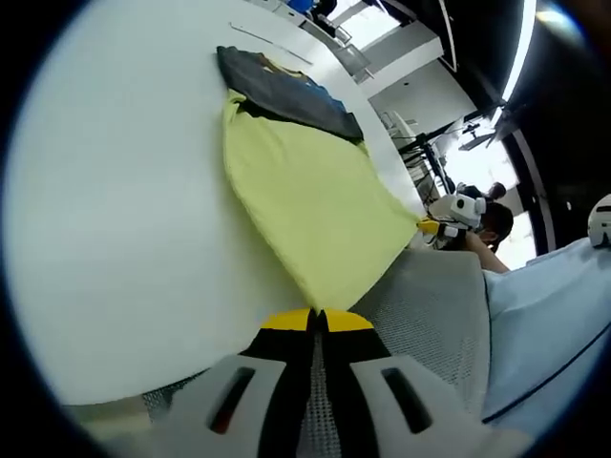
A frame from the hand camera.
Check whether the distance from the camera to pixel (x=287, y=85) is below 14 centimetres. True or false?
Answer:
False
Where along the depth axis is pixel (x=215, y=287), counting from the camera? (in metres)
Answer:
Pixel (x=215, y=287) sits about 0.131 metres away.
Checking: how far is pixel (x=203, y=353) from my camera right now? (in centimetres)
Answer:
10.4 centimetres, roughly.
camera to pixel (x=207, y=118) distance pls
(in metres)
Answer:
Its depth is about 0.170 metres.
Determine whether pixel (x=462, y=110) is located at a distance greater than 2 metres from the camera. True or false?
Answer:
True
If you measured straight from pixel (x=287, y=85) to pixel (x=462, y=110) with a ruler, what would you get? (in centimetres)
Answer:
~518.6 centimetres
